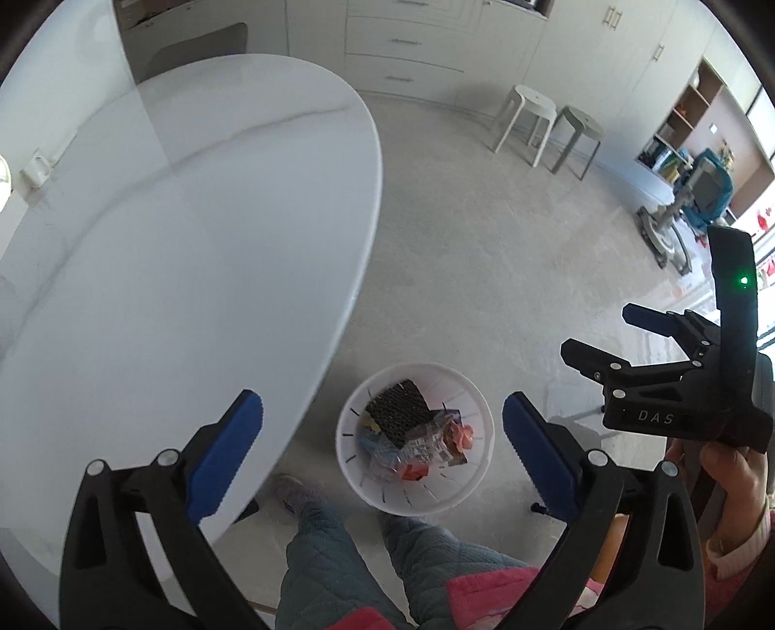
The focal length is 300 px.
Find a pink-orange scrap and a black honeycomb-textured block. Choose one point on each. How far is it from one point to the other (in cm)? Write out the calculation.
Pink-orange scrap: at (460, 435), depth ≈ 50.3 cm
Black honeycomb-textured block: at (398, 416), depth ≈ 52.9 cm
Difference in the image plane ≈ 11.7 cm
Depth difference = 52.9 − 50.3 = 2.6 cm
Distance = √(difference in the image plane² + depth difference²) = √(11.7² + 2.6²) = 12.0 cm
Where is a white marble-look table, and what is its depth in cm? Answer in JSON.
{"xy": [184, 251], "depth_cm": 26.3}
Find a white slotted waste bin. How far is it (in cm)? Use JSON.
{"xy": [416, 489], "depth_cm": 49.2}
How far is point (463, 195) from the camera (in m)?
1.344
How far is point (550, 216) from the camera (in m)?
1.382
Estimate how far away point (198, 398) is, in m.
0.212
